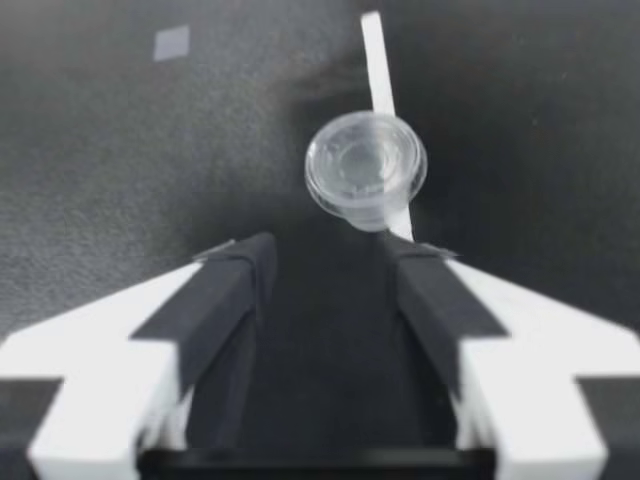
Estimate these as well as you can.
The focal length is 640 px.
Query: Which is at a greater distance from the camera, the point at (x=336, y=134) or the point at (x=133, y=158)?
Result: the point at (x=133, y=158)
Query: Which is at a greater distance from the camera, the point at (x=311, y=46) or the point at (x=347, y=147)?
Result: the point at (x=311, y=46)
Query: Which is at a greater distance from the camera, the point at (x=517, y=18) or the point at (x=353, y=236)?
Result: the point at (x=517, y=18)
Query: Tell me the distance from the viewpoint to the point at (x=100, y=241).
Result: The camera is 11.3 in from the point at (x=100, y=241).
